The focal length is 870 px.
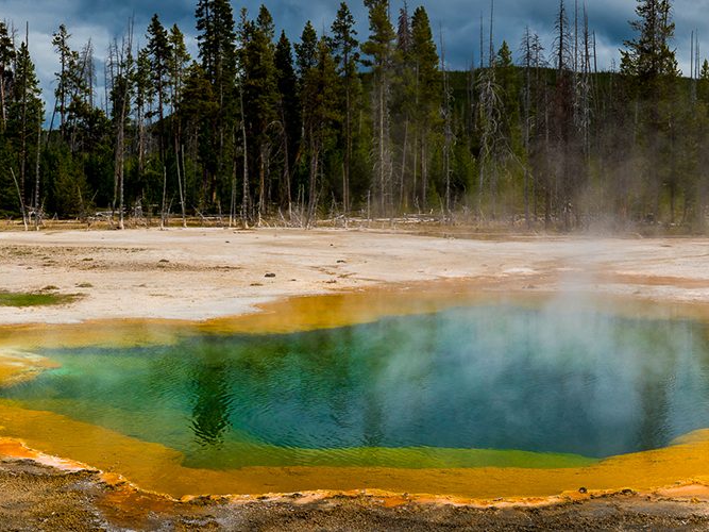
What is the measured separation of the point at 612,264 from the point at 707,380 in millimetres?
15431

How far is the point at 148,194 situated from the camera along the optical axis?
175 feet

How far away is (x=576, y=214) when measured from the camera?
43.4 metres

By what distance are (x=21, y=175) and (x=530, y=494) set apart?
47.7 m

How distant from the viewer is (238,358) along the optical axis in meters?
12.7

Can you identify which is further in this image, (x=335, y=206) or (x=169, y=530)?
(x=335, y=206)

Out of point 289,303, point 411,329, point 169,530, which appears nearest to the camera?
point 169,530

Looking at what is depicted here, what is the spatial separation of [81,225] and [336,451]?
38546mm

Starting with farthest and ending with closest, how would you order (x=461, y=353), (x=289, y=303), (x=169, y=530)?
(x=289, y=303), (x=461, y=353), (x=169, y=530)

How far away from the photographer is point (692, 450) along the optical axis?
7.45 m

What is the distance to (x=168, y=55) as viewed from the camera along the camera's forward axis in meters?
55.6

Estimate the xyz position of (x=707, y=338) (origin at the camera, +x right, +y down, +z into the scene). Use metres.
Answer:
(5.74, 1.19, 13.57)

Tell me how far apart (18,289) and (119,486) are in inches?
530

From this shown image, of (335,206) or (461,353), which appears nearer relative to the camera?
(461,353)

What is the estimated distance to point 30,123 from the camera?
5798cm

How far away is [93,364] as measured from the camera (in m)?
12.1

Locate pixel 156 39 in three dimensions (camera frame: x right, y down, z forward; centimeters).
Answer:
(-1200, -1389, 5502)

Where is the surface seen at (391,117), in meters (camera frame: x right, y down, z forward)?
(2.47, -9.59, 56.15)

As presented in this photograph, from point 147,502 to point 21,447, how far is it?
2.03 m

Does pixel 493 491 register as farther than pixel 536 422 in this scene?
No

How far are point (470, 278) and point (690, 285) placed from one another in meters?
5.52

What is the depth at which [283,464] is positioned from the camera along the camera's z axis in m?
7.52

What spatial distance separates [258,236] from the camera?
35.8 meters
